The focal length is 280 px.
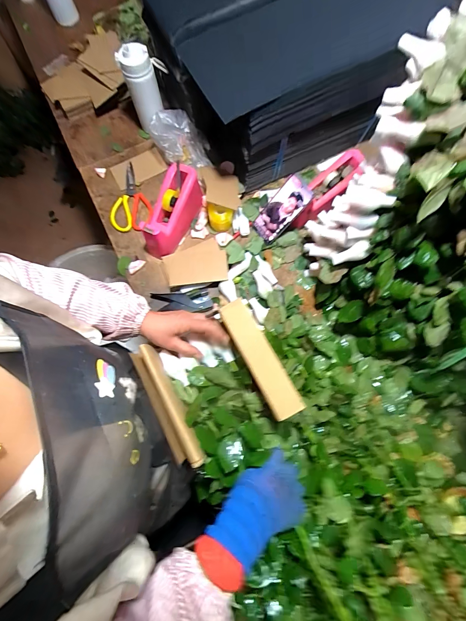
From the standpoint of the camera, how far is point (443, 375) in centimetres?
55.6

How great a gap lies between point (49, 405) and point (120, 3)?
1344 mm

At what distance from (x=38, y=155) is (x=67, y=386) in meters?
2.234

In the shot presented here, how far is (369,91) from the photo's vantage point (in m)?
0.582

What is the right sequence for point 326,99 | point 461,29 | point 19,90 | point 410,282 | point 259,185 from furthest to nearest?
point 19,90
point 259,185
point 326,99
point 410,282
point 461,29

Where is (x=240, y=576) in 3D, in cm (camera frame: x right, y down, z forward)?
(0.9, 30.3, 32.1)

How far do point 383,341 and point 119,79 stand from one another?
0.941 meters

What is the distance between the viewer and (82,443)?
251 mm

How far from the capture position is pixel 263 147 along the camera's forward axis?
2.010 ft

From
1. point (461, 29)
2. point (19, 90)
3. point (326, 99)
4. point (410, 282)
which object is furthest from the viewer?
point (19, 90)

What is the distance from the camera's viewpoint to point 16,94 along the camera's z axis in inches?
64.47

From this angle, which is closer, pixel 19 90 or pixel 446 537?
pixel 446 537

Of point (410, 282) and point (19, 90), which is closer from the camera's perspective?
point (410, 282)

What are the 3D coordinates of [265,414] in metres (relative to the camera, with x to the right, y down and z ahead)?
(0.061, 0.197, 0.533)

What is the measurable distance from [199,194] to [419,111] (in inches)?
18.66

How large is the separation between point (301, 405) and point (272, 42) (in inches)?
34.60

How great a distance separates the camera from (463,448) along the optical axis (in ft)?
1.820

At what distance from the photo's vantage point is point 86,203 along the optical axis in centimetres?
167.2

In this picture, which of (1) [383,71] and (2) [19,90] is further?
(2) [19,90]

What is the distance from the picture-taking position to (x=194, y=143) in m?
0.720

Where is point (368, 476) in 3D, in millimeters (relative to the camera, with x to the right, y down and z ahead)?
(257, 316, 536)

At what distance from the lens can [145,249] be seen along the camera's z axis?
2.378 feet

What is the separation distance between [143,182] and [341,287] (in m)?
0.590
